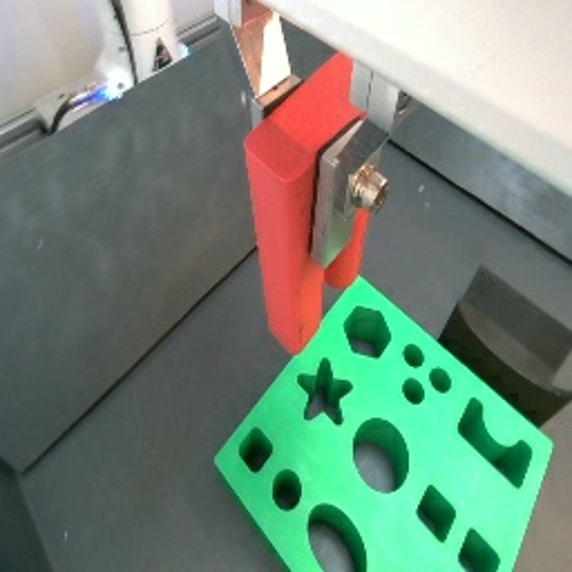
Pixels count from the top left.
### Depth-wise, how much farther is pixel (144,45) than pixel (146,537)? Measure in centimetres. Return JSON.
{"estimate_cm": 27}

### Estimate the real-world distance between pixel (369,541) and pixel (144,45). Measure in centimetres. Return JSON.
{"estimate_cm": 65}

### depth of pixel (401,548)
Measure in centimetres. Return JSON.
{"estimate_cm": 29}

### What's the depth to pixel (555,535)? Measure in centimetres. Return JSON.
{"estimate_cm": 34}

### What depth does the camera see pixel (72,535) at? Measure in centimetres. Return JSON.
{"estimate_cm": 34}

### Tell me how far into the scene pixel (510,407) sits, measured from the camera. Measure in centimetres. Return JSON.
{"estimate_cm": 35}

